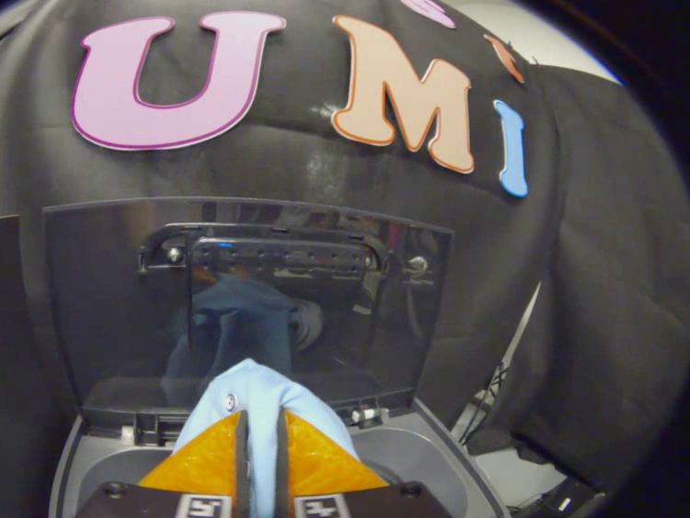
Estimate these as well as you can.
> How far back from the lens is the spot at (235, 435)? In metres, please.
approx. 0.094 metres
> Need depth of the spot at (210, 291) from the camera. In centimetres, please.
approx. 19.9 centimetres
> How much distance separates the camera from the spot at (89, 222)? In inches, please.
approx. 5.9 inches
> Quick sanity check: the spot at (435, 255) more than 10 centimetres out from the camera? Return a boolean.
true
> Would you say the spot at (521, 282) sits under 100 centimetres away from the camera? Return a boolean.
true
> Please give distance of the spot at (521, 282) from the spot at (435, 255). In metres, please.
approx. 0.578 metres
